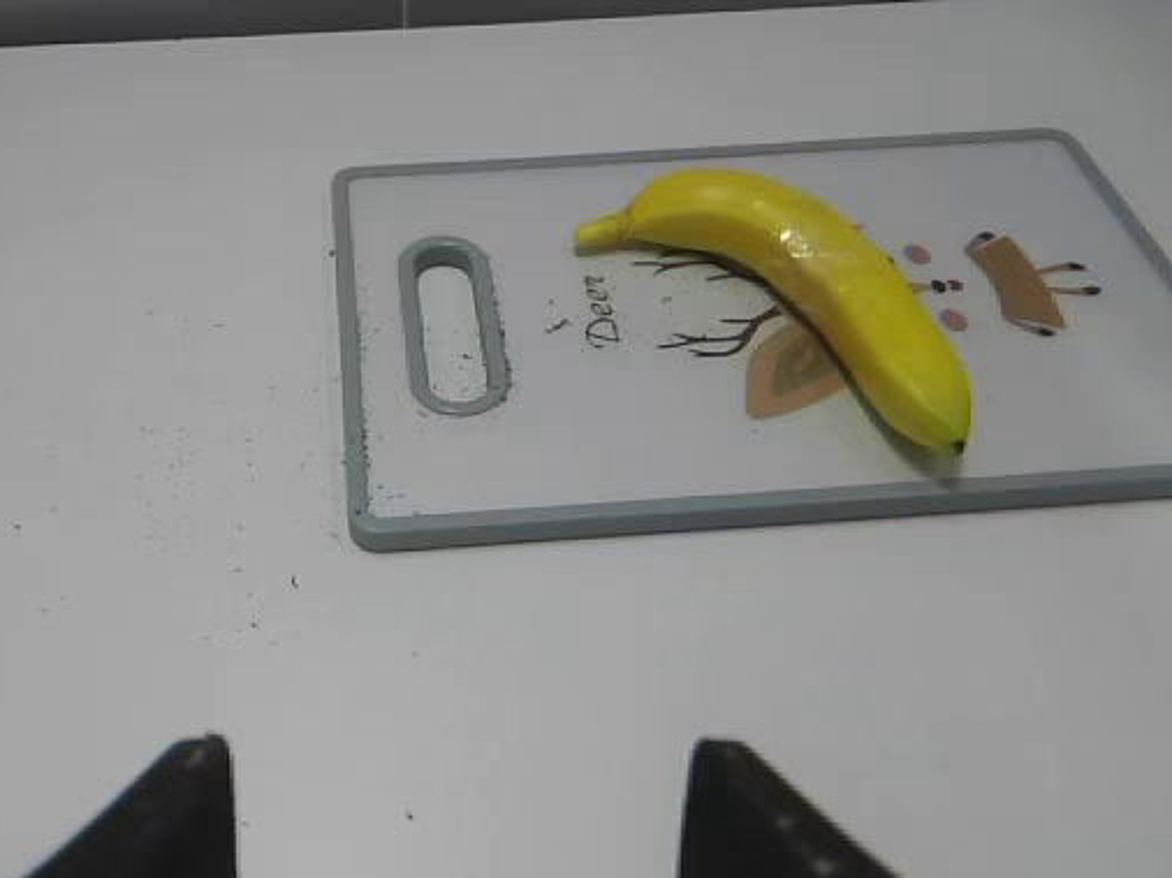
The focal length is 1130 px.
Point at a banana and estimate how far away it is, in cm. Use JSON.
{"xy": [784, 232], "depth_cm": 47.3}
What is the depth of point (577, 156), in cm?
55.9
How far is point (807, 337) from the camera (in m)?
0.47
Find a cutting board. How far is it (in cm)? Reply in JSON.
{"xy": [540, 392], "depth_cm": 46.3}
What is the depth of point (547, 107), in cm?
59.6
